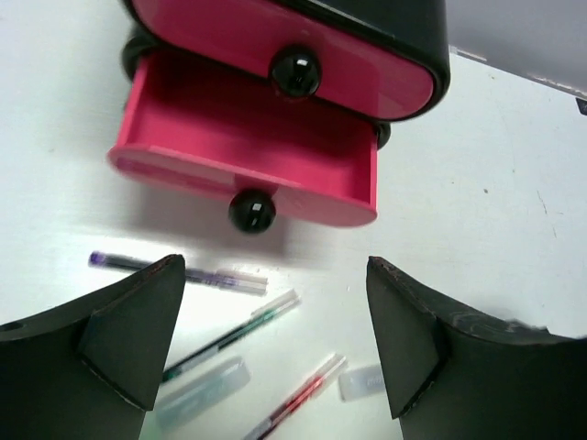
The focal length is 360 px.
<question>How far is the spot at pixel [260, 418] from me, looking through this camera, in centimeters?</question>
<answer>28.6</answer>
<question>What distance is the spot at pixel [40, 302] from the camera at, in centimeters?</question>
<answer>25.5</answer>
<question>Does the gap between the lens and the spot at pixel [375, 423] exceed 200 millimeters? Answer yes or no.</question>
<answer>yes</answer>
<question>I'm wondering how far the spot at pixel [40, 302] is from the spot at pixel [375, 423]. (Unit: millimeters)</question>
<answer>290</answer>
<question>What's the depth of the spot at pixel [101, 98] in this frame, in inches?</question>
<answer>12.3</answer>
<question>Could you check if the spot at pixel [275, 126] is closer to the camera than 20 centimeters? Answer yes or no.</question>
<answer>no</answer>
